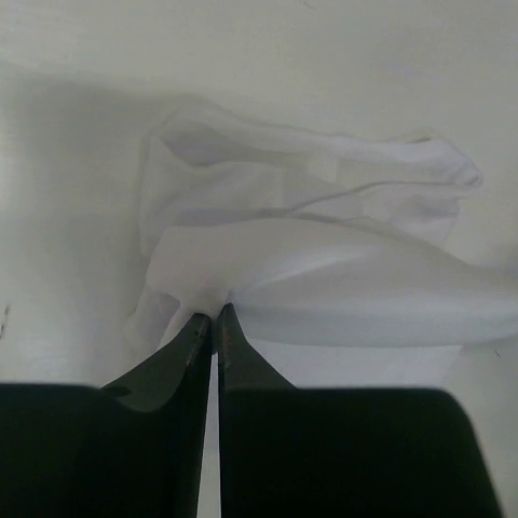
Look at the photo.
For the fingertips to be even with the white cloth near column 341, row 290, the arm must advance 3.8 cm.
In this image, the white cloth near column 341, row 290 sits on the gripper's right.
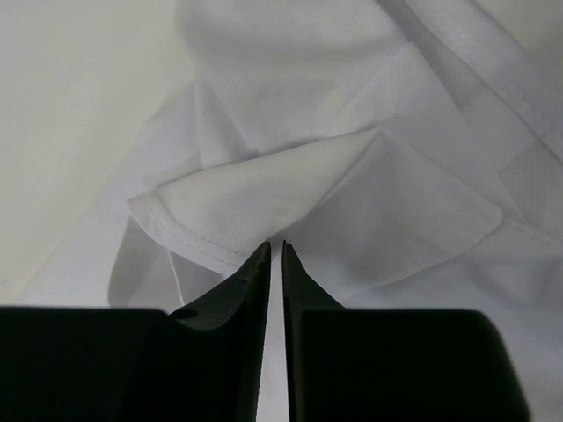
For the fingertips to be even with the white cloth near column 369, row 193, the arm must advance 0.8 cm.
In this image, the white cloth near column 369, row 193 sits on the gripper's right.
